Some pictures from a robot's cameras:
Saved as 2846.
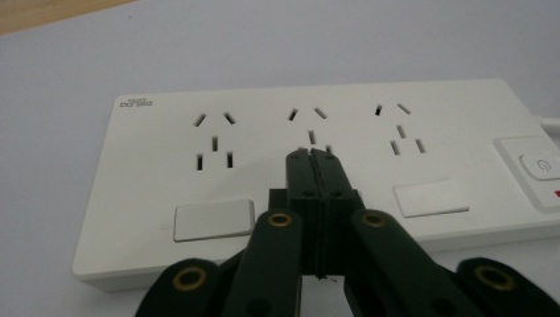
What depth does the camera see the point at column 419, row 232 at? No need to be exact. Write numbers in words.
eleven centimetres
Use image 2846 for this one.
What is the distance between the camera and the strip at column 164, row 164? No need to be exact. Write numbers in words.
twelve centimetres
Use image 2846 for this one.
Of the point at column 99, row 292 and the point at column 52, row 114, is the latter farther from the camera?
yes
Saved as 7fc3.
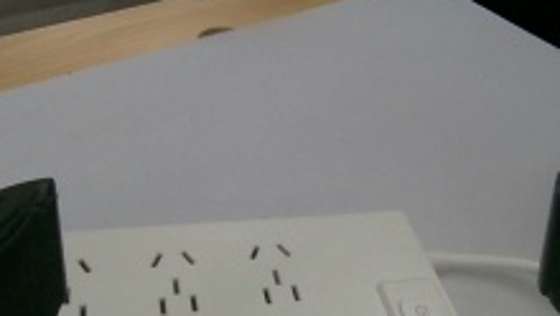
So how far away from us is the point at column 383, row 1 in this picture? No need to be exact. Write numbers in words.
fifty-three centimetres
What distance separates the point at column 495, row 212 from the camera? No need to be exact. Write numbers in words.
thirty-four centimetres
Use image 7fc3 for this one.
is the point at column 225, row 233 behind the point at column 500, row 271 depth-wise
no
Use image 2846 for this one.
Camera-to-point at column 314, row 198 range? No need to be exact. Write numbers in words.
eight centimetres
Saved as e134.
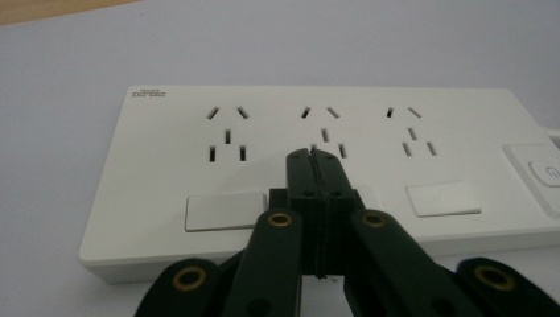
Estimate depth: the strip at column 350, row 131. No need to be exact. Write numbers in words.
fourteen centimetres
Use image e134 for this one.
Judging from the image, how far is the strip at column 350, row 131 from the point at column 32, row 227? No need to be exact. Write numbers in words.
fourteen centimetres
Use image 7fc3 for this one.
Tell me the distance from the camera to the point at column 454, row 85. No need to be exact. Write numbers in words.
forty-four centimetres
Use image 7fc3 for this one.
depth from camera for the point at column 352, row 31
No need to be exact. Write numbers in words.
forty-seven centimetres
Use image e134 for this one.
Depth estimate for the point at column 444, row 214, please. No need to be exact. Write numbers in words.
eleven centimetres
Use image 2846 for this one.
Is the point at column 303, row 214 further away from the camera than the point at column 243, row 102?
no
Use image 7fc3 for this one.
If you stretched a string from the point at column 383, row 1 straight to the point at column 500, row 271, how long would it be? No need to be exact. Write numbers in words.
thirty-one centimetres
